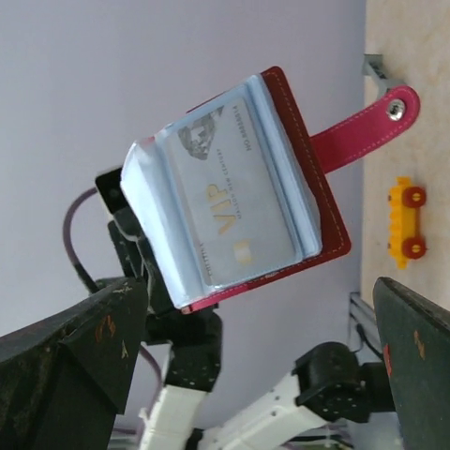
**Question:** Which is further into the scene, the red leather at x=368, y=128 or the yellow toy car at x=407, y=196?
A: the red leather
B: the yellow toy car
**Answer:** B

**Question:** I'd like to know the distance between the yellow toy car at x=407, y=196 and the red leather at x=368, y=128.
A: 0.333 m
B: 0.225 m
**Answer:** A

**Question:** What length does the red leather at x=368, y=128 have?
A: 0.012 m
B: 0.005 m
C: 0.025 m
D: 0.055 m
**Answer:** D

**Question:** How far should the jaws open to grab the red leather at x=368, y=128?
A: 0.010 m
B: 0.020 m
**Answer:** B

